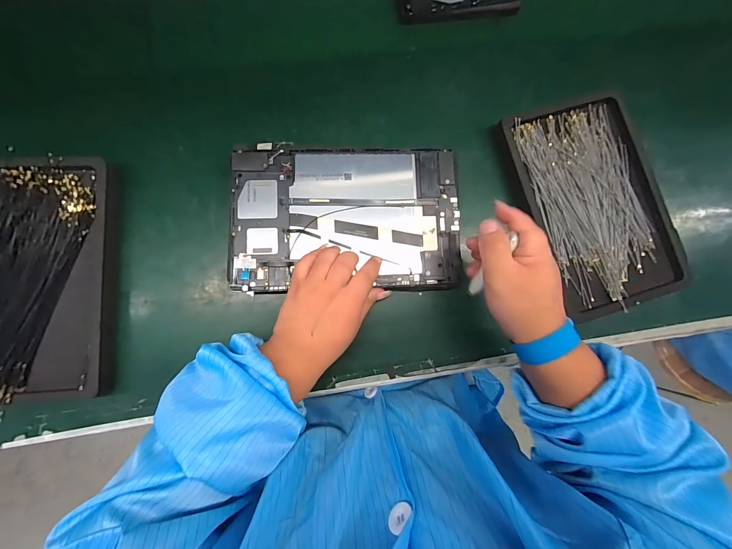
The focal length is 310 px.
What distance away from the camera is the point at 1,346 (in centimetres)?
31.2

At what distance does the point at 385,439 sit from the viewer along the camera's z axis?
29.4 cm

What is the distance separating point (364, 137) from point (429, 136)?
0.08 m

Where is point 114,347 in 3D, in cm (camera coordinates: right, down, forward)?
(-26.9, 7.8, 33.0)

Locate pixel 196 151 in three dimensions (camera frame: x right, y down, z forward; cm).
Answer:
(-19.5, -14.2, 35.5)

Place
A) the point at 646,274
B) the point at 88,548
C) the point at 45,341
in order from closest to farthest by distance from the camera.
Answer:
the point at 88,548, the point at 45,341, the point at 646,274

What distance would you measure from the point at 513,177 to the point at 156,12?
1.496 ft

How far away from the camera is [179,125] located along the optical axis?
1.166ft

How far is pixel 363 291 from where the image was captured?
0.29 meters

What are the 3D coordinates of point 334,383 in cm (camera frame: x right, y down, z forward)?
(-3.4, 12.0, 34.0)

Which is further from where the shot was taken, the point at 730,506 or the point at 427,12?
the point at 427,12

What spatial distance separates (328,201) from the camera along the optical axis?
1.085 feet

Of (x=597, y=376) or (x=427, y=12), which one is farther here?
(x=427, y=12)

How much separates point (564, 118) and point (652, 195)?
0.451 ft

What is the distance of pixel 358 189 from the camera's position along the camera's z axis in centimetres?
33.4

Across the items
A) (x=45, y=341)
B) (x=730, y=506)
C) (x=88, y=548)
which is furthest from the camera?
(x=45, y=341)

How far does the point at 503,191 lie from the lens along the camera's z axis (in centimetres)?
36.9

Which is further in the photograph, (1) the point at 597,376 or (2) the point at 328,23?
(2) the point at 328,23

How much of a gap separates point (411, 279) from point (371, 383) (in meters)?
0.12

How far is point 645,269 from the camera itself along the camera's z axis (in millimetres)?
360

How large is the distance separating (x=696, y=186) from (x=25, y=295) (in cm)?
79.4

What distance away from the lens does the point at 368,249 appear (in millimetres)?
329

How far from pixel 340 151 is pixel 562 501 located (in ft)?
1.19
